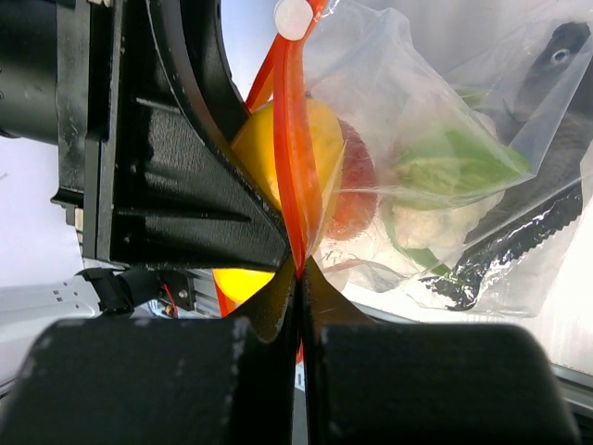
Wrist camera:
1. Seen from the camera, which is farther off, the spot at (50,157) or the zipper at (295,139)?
The spot at (50,157), I'd say.
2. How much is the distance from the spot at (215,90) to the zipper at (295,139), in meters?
The distance is about 0.034 m.
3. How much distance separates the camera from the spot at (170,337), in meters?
It's about 0.037 m away.
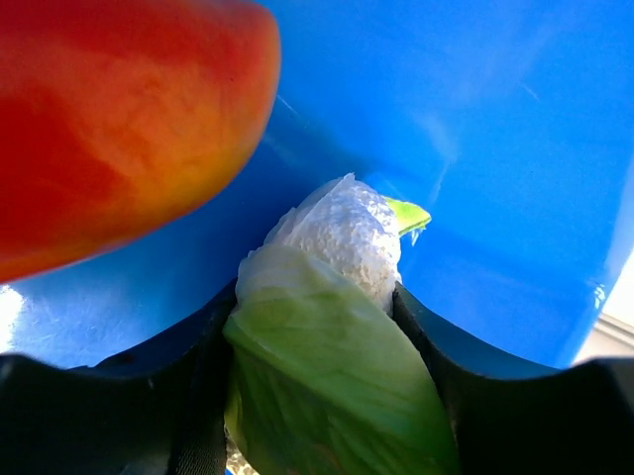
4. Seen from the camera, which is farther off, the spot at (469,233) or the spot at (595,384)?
The spot at (469,233), I'd say.
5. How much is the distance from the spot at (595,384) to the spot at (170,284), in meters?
The distance is about 0.139 m.
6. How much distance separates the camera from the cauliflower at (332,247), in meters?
It's about 0.118 m away.
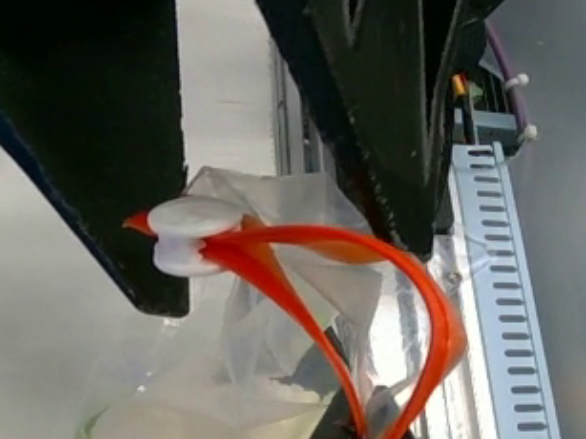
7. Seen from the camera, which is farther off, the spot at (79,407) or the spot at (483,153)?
The spot at (483,153), I'd say.
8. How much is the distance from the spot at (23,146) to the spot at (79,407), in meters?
The distance is about 0.274 m.
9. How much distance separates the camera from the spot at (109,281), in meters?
It's about 0.409 m away.
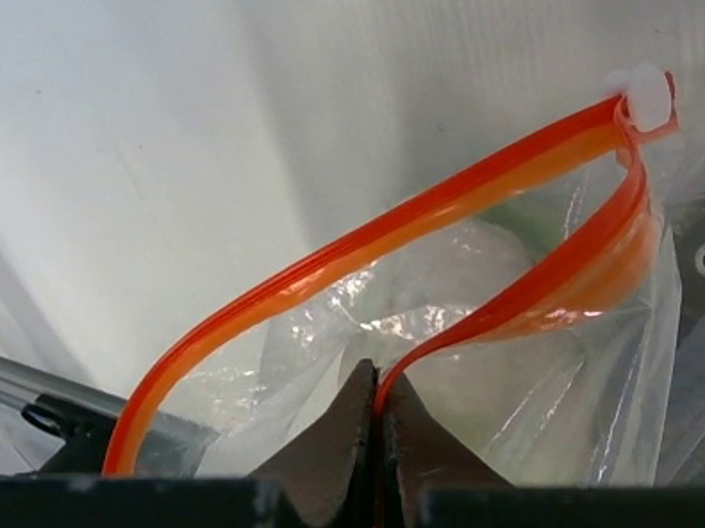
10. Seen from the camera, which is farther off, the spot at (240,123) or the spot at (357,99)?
The spot at (240,123), I'd say.
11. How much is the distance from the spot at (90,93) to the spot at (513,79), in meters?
The distance is about 0.218 m.
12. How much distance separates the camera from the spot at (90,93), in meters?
It's about 0.349 m away.
